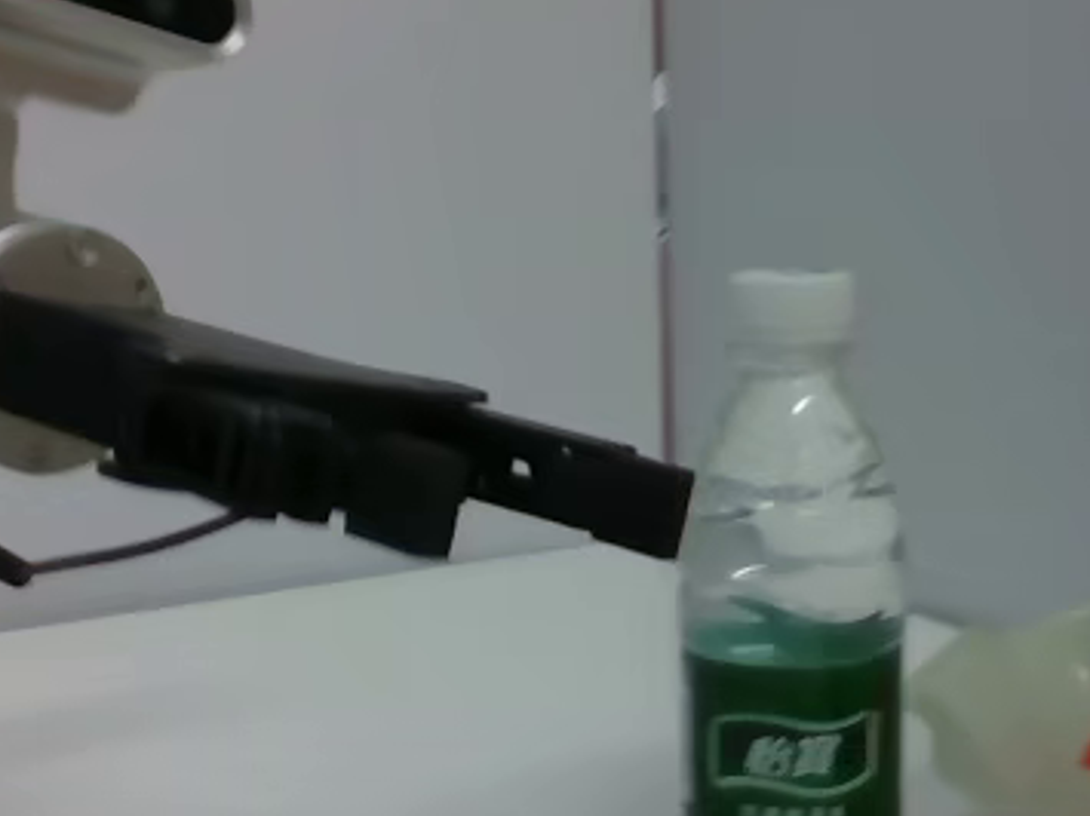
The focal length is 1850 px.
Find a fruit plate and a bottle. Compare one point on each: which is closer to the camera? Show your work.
Fruit plate: at (1014, 694), depth ~ 57.6 cm
Bottle: at (796, 630), depth ~ 46.7 cm
Depths: 46.7 < 57.6
Closer to the camera: bottle
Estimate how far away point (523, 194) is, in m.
0.956
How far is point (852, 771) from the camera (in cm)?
47.5
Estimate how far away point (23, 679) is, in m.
0.765
